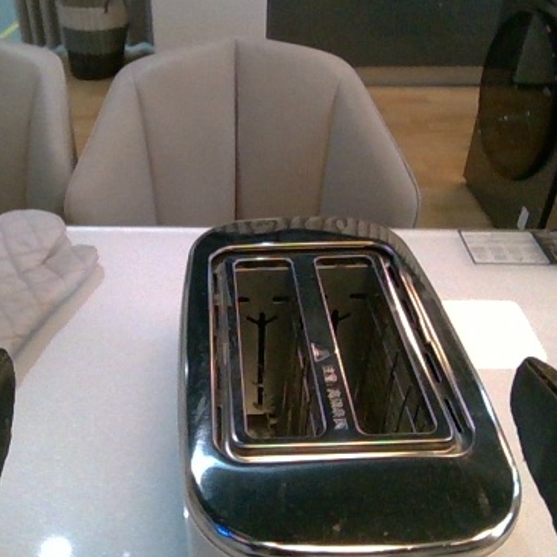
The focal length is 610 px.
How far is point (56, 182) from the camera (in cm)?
87.7
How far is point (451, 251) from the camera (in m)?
0.73
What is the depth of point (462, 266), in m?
0.70
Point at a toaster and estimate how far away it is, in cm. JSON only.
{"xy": [349, 468], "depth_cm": 26.3}
